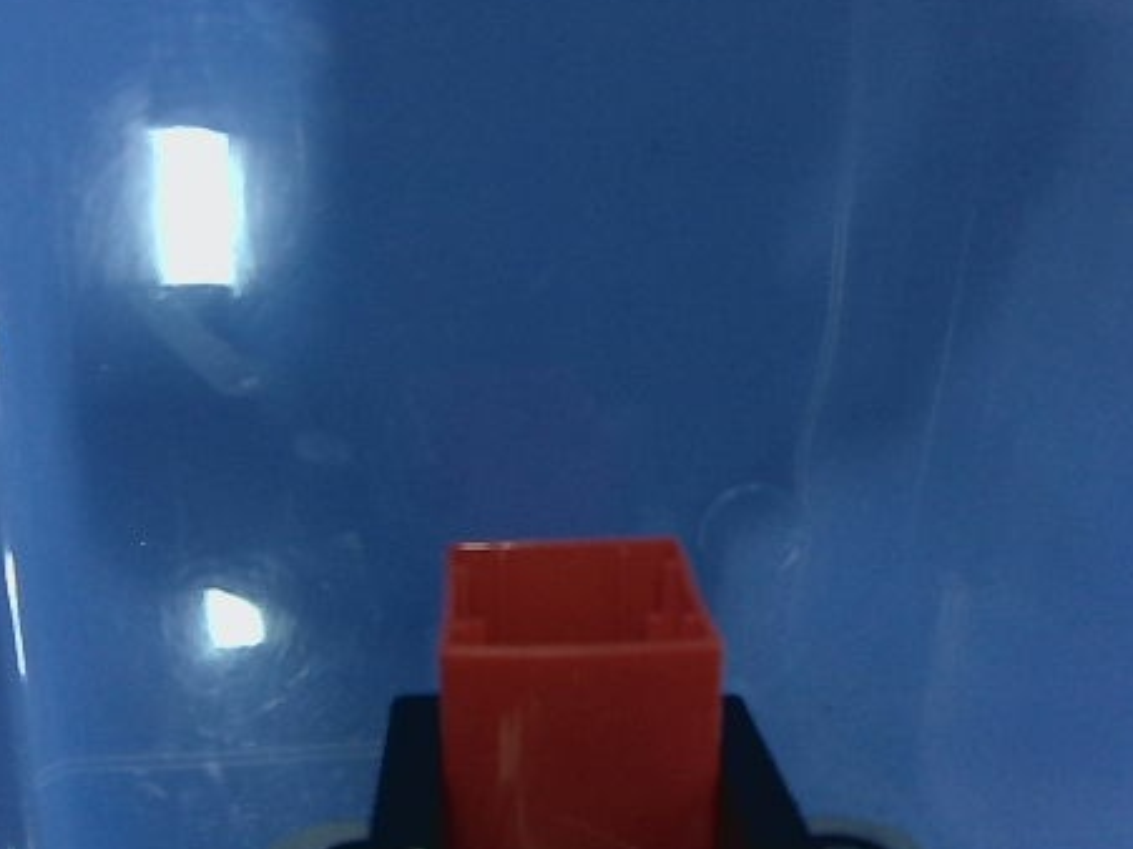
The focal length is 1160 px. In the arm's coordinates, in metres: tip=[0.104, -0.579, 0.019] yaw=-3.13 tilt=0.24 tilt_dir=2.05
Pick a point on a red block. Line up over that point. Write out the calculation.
Red block: at (579, 644)
Going straight down, the gripper lands at: (566, 765)
Error right in the picture ≈ -0.001 m
Error up in the picture ≈ 0.026 m
Picture right, in the arm's axes = (cos(yaw), sin(yaw)) = (cos(-3.13), sin(-3.13)) = (-1.000, -0.012)
Picture up, in the arm's axes = (-sin(yaw), cos(yaw)) = (0.012, -1.000)
Move = error right × picture right + error up × picture up = -0.001 × (-1.000, -0.012) + 0.026 × (0.012, -1.000) = (0.001, -0.026) m
Goal = tip + move = (0.104, -0.579) + (0.001, -0.026) = (0.105, -0.605) m
Distance to move = √(0.001² + (-0.026)²) = 0.026 m
Lined up already (within 0.02 m)? 0.026 ≥ 0.02, so no
